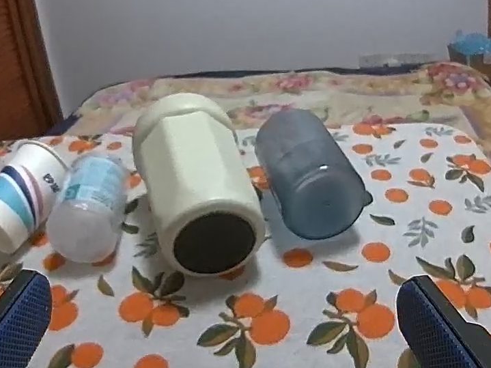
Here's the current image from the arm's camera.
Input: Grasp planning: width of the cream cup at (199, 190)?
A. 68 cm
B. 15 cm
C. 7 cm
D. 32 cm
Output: C
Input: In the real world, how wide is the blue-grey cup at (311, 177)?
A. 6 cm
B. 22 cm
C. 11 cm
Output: A
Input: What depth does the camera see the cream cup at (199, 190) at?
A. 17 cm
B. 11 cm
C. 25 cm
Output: C
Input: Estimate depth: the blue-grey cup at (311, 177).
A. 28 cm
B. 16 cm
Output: A
